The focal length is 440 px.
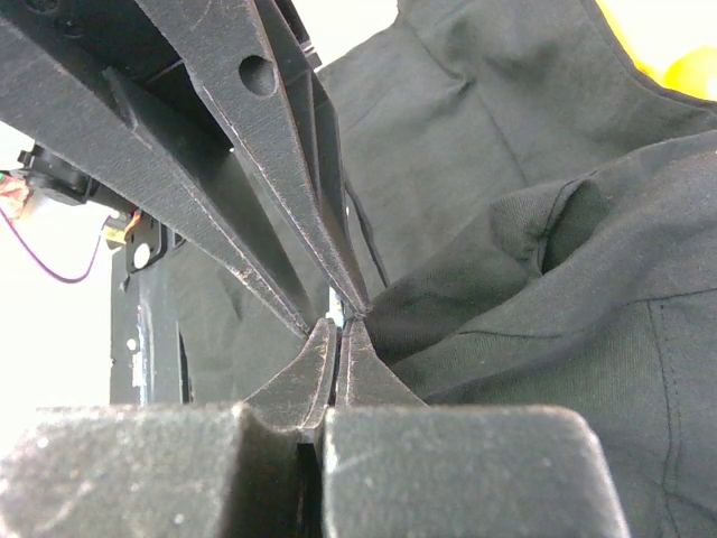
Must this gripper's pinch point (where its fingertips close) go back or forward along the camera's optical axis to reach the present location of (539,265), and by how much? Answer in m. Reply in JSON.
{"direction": "forward", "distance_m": 0.031}

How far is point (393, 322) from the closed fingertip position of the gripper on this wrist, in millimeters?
41

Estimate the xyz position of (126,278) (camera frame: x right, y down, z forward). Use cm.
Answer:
(-28.2, 0.9, 52.2)

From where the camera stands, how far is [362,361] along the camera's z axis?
0.10m

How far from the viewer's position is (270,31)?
116 mm

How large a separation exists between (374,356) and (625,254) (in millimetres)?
93

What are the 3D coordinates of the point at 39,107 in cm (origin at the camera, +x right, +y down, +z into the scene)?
(-6.7, -3.4, 9.1)

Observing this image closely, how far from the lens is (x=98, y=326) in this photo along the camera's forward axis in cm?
53.7

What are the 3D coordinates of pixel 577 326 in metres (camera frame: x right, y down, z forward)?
(0.069, 0.018, 0.140)

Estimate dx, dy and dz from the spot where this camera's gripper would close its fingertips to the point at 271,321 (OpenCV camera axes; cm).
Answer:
(-6.7, 2.1, 21.0)

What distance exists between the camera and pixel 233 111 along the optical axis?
0.10 meters

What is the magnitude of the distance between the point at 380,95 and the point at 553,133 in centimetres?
14.9

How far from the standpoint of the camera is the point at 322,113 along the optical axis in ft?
0.52

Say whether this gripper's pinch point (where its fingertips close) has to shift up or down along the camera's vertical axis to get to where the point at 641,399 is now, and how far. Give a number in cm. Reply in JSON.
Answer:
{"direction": "down", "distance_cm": 2.4}

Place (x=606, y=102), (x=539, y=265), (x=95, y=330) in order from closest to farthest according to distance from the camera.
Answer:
(x=539, y=265) < (x=606, y=102) < (x=95, y=330)

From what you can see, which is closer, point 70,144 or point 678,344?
point 70,144

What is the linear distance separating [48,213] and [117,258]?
0.27 metres

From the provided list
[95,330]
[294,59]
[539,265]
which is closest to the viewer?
[294,59]

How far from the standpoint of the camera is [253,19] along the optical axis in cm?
9.1

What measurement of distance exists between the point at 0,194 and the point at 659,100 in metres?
0.93

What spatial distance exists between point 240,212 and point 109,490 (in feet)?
0.36

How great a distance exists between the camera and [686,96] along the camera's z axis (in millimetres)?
193

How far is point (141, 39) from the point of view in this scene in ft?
0.33

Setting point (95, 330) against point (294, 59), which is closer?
point (294, 59)

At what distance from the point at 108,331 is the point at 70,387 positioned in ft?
0.32

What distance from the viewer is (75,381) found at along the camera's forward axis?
0.54 m
